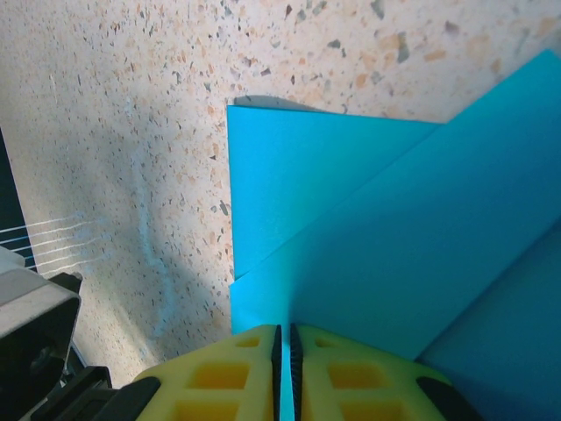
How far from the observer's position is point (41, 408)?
13.7cm

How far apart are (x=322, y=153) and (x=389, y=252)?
0.081ft

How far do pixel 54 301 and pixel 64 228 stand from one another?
237 millimetres

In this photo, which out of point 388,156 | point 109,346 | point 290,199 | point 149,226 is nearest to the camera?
point 388,156

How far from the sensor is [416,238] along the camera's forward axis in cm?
6.2

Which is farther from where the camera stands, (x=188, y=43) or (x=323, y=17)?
(x=188, y=43)

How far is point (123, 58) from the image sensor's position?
0.451 feet

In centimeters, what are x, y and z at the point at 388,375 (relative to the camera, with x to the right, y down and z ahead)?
(2.0, 3.0, 6.4)

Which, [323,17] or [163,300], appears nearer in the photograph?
[323,17]

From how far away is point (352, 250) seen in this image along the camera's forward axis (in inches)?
2.86

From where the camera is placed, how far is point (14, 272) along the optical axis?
10.8 centimetres

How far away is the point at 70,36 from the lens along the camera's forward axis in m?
0.178

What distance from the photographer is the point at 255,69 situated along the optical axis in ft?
0.277

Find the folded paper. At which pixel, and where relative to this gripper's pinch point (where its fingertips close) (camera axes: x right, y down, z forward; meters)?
(368, 254), offset (0.016, -0.026, -0.023)

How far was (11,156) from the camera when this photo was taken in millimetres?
450

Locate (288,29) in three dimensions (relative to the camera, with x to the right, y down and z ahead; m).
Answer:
(0.002, -0.040, 0.074)

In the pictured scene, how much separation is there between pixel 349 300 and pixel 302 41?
57 mm
